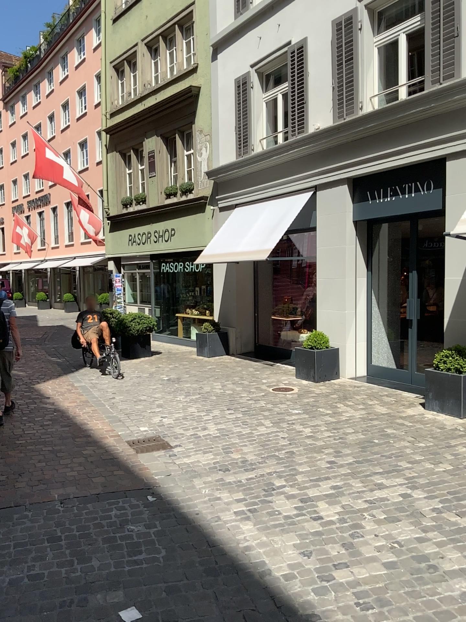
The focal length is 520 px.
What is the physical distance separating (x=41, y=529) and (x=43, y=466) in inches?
50.0

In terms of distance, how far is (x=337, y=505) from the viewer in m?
3.73

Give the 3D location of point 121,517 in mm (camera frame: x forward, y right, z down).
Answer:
(3572, -777, 1437)

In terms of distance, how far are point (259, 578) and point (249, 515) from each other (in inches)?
28.4

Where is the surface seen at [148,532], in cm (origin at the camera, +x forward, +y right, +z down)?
(336, -56, 145)

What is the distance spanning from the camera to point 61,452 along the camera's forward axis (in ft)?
16.3

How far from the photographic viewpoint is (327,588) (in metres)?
2.79

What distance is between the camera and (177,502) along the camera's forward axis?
3805mm

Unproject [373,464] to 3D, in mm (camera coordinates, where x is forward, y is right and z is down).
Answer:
(4465, 1206, 1335)

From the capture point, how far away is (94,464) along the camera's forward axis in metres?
4.62

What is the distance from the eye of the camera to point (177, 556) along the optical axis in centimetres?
307

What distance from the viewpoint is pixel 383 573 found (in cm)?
291

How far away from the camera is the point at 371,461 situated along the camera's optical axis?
4.51 meters

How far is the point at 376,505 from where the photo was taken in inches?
146
